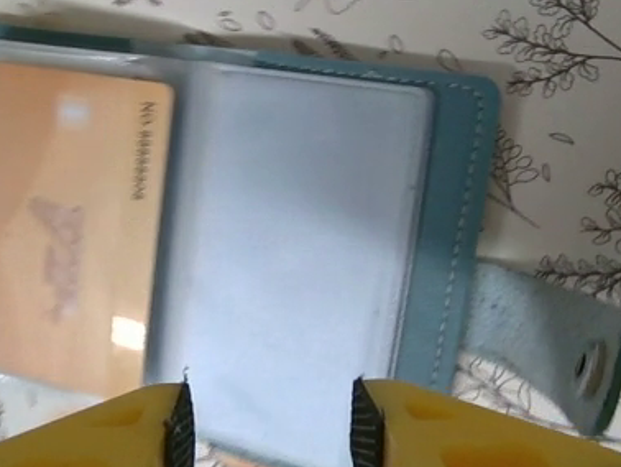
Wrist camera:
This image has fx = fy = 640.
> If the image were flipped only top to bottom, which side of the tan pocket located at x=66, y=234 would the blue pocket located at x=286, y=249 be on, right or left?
Right
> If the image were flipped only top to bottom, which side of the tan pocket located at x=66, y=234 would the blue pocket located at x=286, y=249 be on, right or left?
Right
